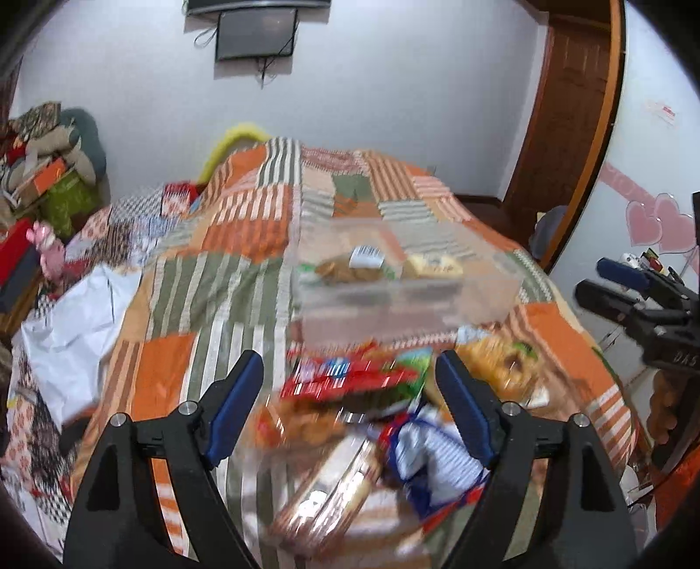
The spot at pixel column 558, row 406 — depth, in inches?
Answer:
8.1 in
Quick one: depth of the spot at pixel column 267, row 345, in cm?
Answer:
26.8 cm
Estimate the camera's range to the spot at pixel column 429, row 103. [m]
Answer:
1.406 m
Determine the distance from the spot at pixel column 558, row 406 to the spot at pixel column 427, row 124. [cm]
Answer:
178.7 cm
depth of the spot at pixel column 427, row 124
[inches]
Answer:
59.6 in
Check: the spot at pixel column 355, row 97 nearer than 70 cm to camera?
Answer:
nope
